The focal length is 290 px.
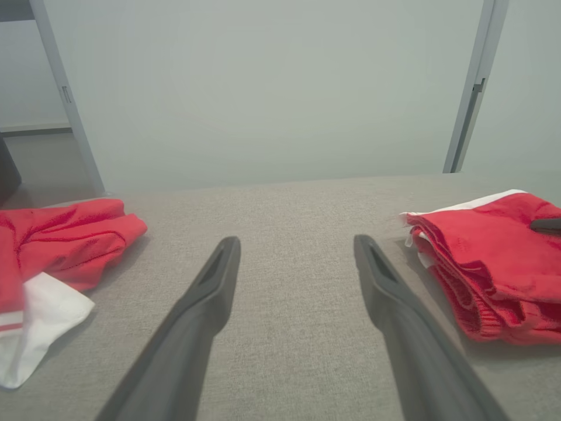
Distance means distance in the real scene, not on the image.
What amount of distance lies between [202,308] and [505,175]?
0.591 meters

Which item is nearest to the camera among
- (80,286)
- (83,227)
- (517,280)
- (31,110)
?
(517,280)

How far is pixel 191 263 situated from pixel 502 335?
26.2 centimetres

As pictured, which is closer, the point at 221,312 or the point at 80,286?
the point at 221,312

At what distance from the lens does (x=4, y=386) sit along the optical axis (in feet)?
0.613

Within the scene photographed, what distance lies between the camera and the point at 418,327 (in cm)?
6.4

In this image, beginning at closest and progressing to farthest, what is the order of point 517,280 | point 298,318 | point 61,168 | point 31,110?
point 517,280 < point 298,318 < point 61,168 < point 31,110

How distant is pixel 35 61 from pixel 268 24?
96.58 inches

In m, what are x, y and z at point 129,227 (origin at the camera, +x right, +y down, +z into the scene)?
(-0.151, 0.017, 0.296)

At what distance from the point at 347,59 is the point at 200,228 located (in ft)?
1.814

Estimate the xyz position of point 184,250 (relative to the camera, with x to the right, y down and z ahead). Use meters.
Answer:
(-0.101, 0.042, 0.306)

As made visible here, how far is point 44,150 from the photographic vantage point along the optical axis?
207.9 cm

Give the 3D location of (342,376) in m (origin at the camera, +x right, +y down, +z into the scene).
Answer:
(0.041, 0.111, 0.184)

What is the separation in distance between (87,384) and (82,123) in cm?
68.7

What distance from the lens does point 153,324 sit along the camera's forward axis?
0.226 m

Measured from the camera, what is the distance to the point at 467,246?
0.210 m

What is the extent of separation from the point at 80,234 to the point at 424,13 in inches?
30.67

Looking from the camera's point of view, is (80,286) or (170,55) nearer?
(80,286)

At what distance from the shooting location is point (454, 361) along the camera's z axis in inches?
2.16

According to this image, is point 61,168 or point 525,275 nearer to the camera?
point 525,275

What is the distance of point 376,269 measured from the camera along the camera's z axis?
83 mm

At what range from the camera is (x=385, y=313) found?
0.244ft

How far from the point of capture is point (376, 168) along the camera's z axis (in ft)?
2.649
